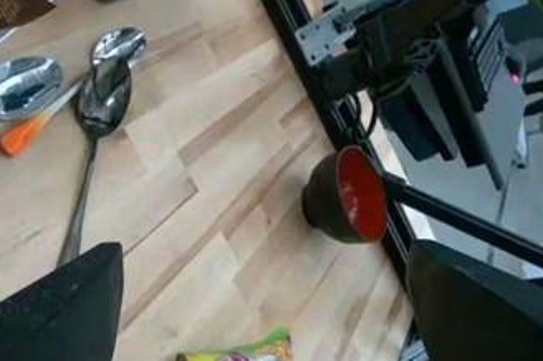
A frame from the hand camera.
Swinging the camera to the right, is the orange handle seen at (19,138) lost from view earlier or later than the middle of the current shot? earlier
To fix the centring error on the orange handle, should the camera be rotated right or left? left
